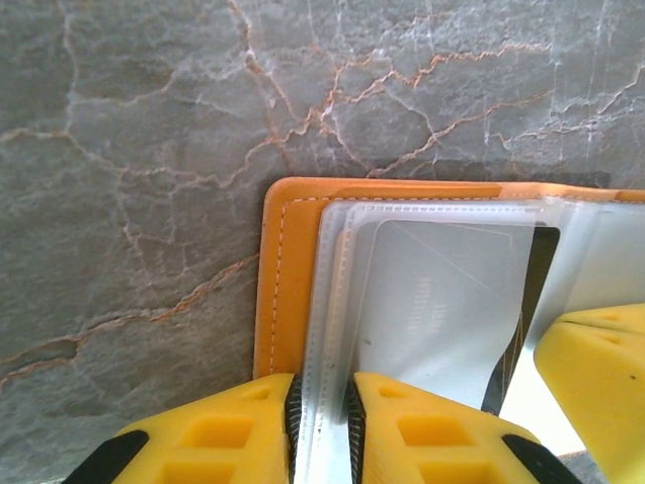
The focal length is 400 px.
Can you tell me whether the point at (537,304) or the point at (110,387) is closer to the camera?
=> The point at (110,387)
Work out how far the card holder at (286,304) is from the camera's viewpoint. No need to be exact.
=> 85 millimeters
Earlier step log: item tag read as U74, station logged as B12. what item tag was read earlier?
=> The item tag was read as U74.
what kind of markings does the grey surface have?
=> It has branching, rusty-brown and pale veins like marble.
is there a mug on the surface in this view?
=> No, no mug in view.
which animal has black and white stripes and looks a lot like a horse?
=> That's a zebra.
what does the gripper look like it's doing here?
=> It seems to be handling the clear plastic sleeves of an open holder.
